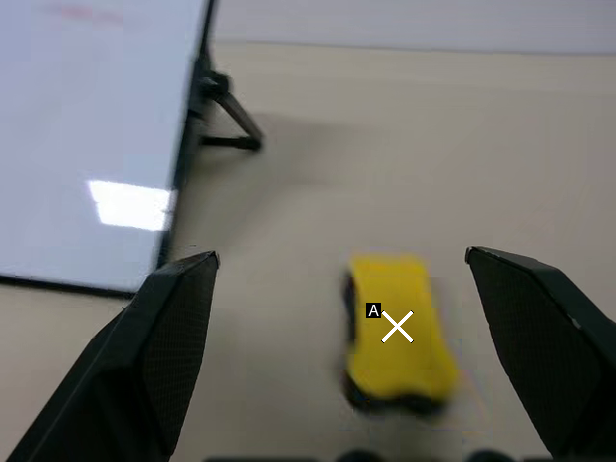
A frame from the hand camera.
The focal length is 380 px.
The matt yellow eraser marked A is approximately 0.040 meters in width.
